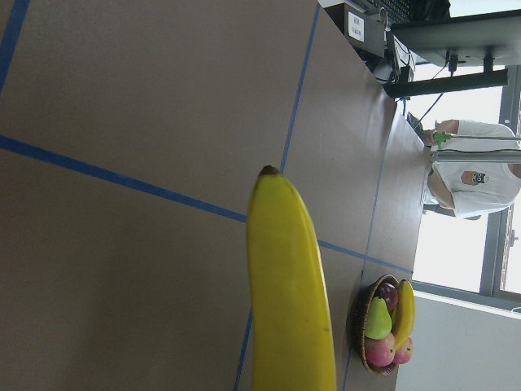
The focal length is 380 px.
<question>how big is the green pear lengthwise
Answer in centimetres.</question>
<answer>About 9.0 cm, I think.</answer>
<question>narrower than 4 cm, the green pear?</question>
<answer>No.</answer>
<question>At what distance from the camera does the green pear appear? Answer in centimetres.</question>
<answer>82.9 cm.</answer>
